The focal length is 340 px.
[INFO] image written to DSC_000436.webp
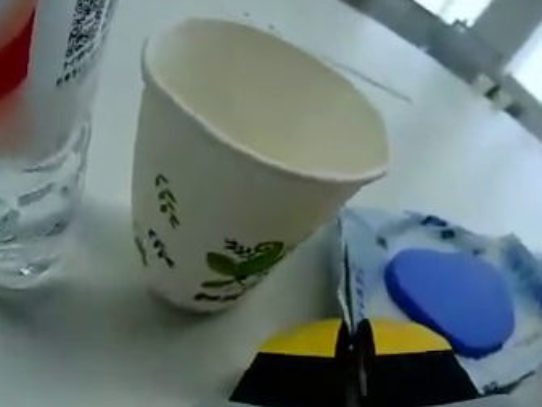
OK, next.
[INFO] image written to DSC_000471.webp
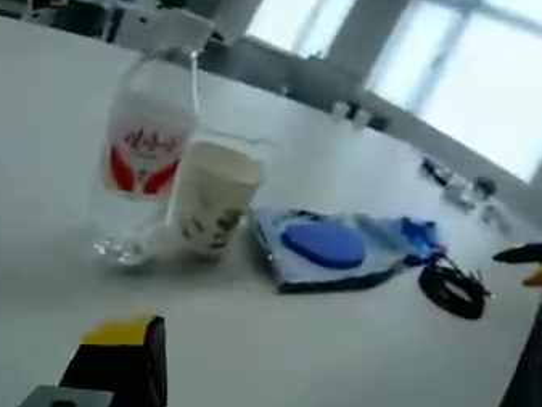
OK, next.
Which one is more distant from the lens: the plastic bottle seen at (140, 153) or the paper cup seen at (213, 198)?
The paper cup.
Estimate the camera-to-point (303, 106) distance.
54.1 in.
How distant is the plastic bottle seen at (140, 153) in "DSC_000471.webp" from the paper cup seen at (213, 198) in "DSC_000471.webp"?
2.8 in.
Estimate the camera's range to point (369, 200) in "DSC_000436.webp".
8.7 in.
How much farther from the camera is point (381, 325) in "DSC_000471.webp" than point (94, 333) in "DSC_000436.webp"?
7.8 in.
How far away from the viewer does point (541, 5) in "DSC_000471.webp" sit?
65.9 in.
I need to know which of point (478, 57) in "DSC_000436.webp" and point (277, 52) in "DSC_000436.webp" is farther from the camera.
Point (478, 57) in "DSC_000436.webp".
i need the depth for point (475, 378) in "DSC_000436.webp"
5.3 in.
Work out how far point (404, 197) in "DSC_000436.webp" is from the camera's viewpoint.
9.7 in.
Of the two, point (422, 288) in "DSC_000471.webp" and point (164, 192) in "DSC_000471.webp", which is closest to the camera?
Point (164, 192) in "DSC_000471.webp".
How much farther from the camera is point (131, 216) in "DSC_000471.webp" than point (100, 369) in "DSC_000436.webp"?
5.0 in.
